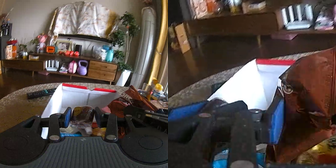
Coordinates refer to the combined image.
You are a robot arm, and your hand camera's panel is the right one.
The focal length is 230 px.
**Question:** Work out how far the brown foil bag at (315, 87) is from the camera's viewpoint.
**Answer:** 11.9 centimeters

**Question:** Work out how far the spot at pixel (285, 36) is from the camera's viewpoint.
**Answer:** 199.8 centimeters

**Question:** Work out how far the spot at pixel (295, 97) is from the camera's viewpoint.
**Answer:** 12.7 centimeters

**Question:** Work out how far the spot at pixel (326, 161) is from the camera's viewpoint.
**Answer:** 24.1 centimeters

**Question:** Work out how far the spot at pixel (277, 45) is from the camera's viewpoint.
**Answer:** 196.8 centimeters

